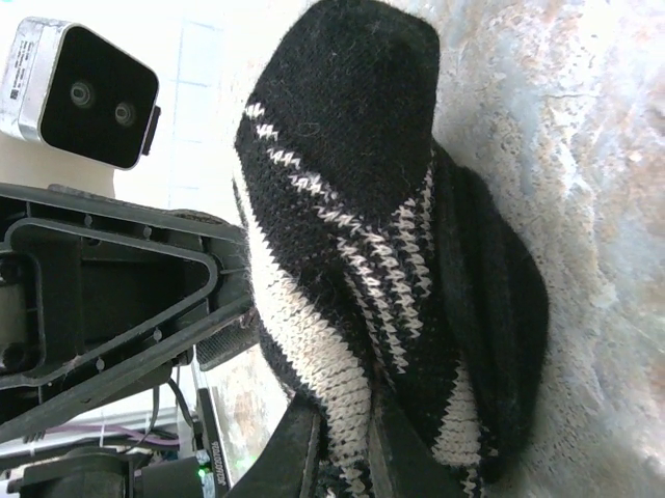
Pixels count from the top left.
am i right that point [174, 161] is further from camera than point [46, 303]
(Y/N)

Y

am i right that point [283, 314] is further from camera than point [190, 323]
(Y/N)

N

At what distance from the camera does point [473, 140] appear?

I'd say 100 mm.

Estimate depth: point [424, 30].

83 mm.

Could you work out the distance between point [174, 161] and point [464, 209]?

486 mm or so.

